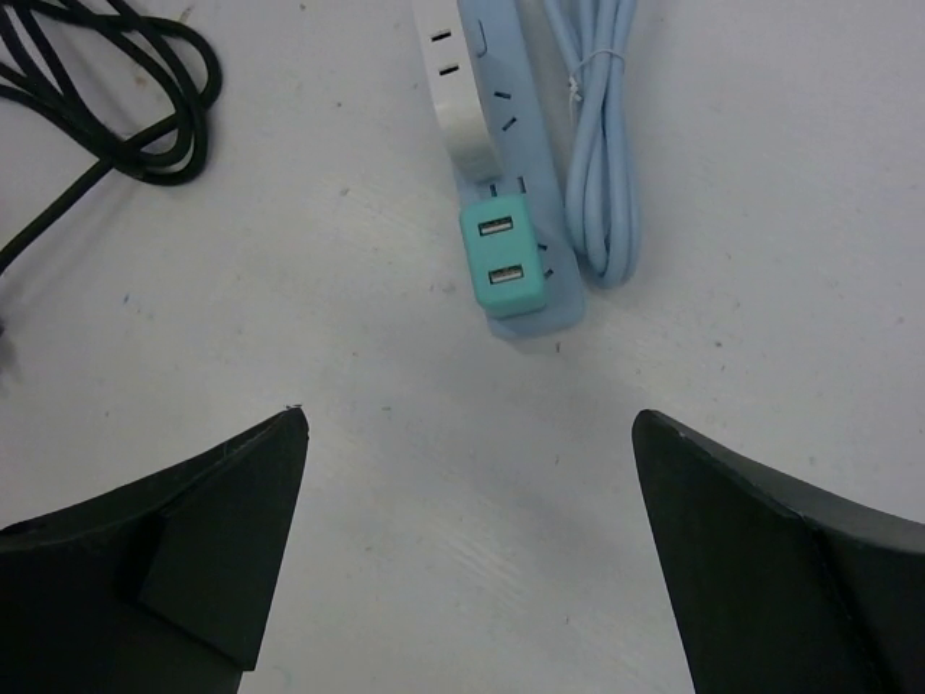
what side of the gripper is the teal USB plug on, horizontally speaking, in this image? right
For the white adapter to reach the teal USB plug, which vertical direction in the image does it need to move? down
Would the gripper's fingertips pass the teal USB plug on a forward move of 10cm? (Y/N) Y
